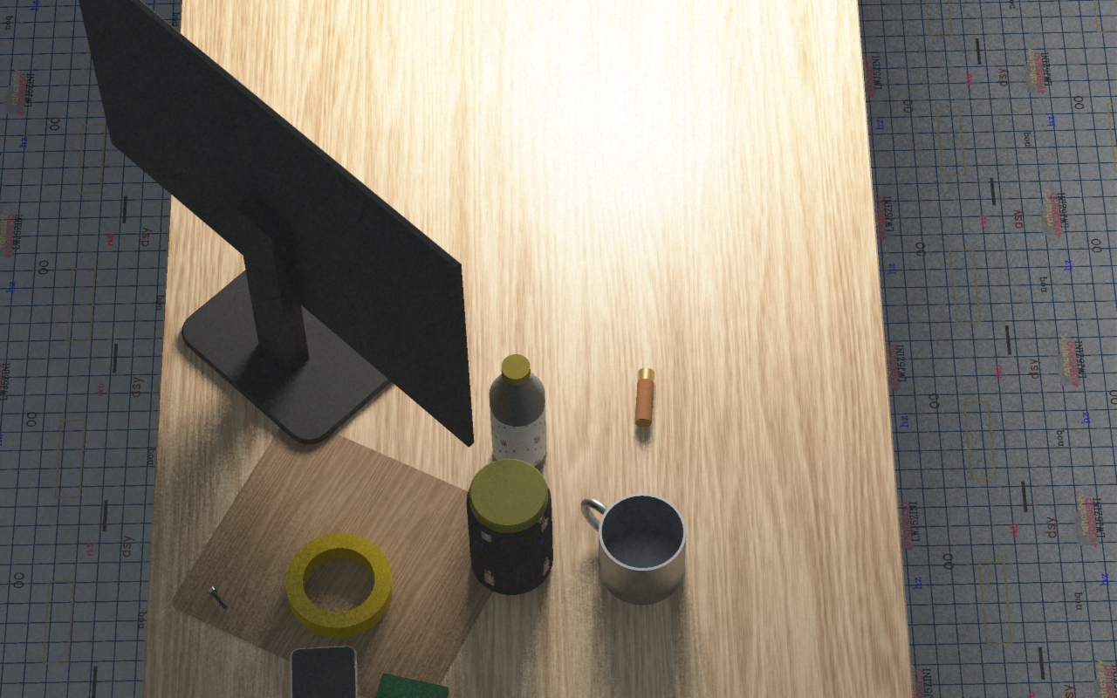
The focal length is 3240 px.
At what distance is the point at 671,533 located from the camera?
343.0 cm

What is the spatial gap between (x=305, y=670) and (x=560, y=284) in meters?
0.55

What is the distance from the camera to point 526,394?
336.9cm

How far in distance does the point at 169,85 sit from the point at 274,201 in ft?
0.53

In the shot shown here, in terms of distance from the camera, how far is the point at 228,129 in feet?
10.77

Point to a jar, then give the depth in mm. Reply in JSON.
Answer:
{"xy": [510, 527], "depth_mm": 3288}

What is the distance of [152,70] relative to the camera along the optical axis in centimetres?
333.4

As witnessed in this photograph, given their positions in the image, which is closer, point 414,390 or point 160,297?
point 414,390

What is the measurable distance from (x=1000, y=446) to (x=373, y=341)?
51.57 inches

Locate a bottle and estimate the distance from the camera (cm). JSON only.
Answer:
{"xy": [518, 414], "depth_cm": 338.0}

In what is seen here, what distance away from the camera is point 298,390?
3539 mm

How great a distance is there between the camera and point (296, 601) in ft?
11.12

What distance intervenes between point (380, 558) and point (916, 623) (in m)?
1.09

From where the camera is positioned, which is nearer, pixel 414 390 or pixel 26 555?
pixel 414 390

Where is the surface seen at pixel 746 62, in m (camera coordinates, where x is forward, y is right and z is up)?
(3.774, 0.219, 0.334)

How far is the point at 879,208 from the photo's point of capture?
4.61 metres

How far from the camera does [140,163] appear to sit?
3.55 metres

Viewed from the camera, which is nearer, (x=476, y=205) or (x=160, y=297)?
(x=476, y=205)

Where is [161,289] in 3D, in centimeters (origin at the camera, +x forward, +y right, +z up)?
(455.7, -55.9, 8.4)
